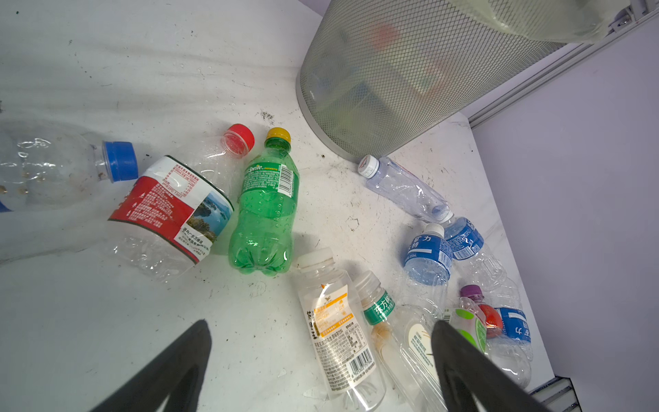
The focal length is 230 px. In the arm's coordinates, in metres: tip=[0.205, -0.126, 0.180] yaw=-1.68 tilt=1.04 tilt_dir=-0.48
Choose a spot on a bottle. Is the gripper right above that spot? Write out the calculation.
Bottle: at (328, 295)
Going straight down, the gripper lands at: (229, 332)
Error right in the image ≈ 0.079 m
Error up in the image ≈ 0.029 m
Image right, in the arm's axes = (cos(yaw), sin(yaw)) = (cos(-1.68), sin(-1.68)) = (-0.109, -0.994)
Image up, in the arm's axes = (-sin(yaw), cos(yaw)) = (0.994, -0.109)
Move = error right × image right + error up × image up = 0.079 × (-0.109, -0.994) + 0.029 × (0.994, -0.109) = (0.020, -0.082) m
Target = tip + move = (0.205, -0.126) + (0.020, -0.082) = (0.225, -0.208) m
Distance to move = √(0.020² + (-0.082)²) = 0.084 m
Lined up (within 0.02 m)? 0.084 ≥ 0.02, so no
